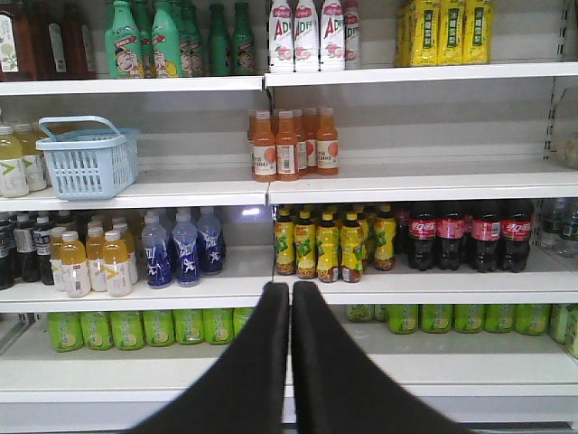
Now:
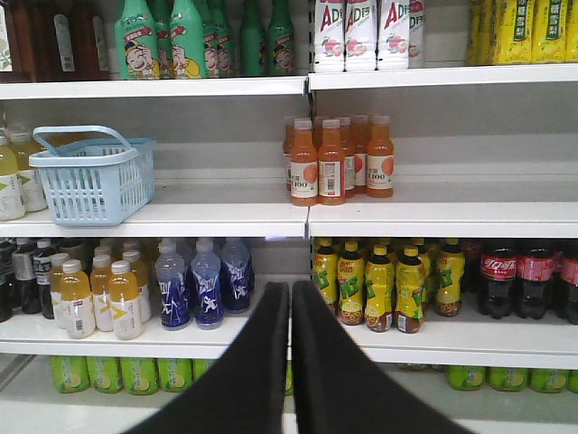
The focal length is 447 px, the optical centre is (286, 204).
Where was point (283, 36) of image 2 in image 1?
[245, 43]
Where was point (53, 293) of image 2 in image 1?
[53, 260]
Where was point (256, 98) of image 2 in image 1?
[223, 94]
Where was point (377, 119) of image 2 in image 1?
[323, 111]
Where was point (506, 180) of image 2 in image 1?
[430, 160]
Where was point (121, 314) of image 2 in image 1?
[114, 274]
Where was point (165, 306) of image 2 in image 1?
[151, 268]
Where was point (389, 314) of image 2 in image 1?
[336, 268]
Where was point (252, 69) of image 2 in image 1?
[220, 69]
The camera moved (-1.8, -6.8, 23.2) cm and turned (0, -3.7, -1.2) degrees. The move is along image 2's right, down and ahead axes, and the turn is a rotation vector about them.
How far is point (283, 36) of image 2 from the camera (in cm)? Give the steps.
In image 1: (245, 43)
Lens distortion: small
With the camera's turn undone = (245, 43) rotated by (0, 3.7, 1.2) degrees = (277, 43)
Shift in y = 43 - 36 = 7 px, too small to triangulate
Estimated depth ≈ 109.4 cm
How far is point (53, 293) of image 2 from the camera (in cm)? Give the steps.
In image 1: (53, 260)
Lens distortion: small
With the camera's turn undone = (53, 260) rotated by (0, 3.7, 1.2) degrees = (87, 254)
Shift in y = 254 - 293 = -39 px
Pixels from centre = 254 - 204 = 50 px
Depth = (focal length · move down - pixels from centre · move ahead) / shift = (447 · (-6.8) - 50 · 23.2) / (-39) = (-3039.6 - 1160) / (-39) = -4199.6 / (-39) = 107.7 cm
